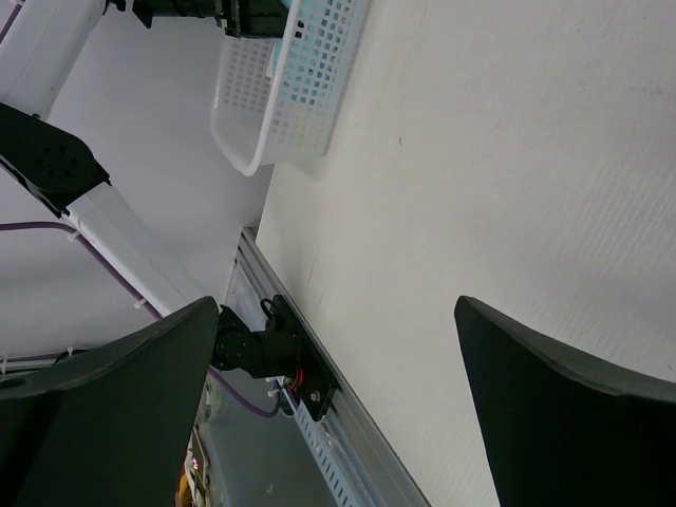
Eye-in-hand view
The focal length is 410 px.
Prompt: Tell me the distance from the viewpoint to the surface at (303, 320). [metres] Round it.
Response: 0.57 metres.

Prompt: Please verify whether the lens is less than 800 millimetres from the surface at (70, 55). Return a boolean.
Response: True

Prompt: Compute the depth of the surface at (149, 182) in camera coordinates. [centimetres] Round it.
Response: 69 centimetres.

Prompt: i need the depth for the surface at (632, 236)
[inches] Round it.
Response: 10 inches.

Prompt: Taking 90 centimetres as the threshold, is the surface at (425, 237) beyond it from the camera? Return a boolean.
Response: False

